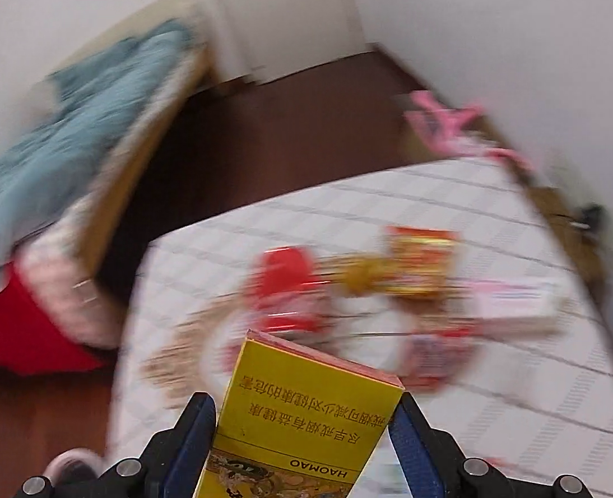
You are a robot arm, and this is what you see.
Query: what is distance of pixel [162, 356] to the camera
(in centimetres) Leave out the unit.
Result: 38.4
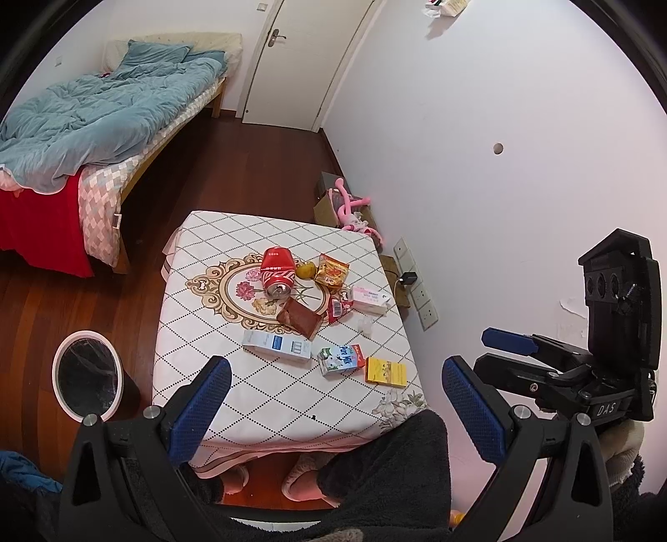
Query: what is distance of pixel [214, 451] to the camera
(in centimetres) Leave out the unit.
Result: 35.9
